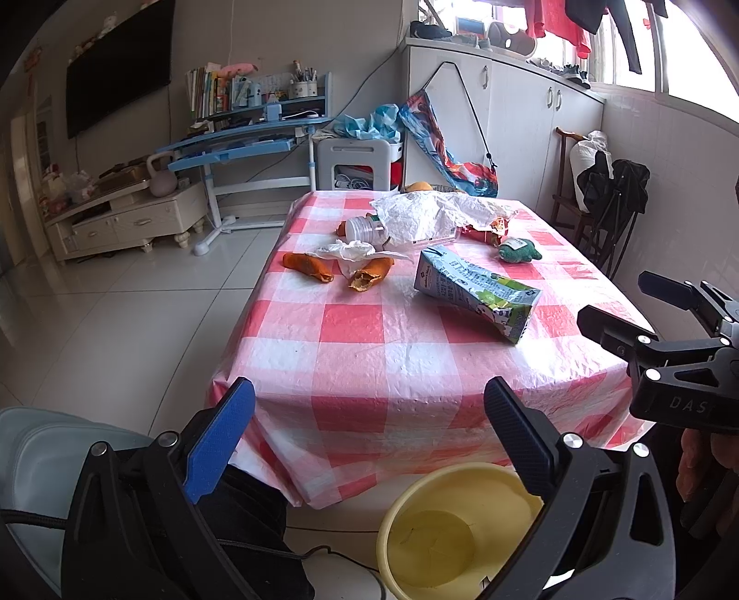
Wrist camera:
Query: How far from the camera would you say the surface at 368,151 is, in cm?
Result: 111.7 cm
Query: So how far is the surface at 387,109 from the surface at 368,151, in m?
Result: 0.216 m
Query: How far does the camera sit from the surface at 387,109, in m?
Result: 1.030 m
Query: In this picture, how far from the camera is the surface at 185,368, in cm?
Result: 70.2 cm
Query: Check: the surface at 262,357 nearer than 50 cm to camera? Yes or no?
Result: Yes
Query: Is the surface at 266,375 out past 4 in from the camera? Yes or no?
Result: Yes
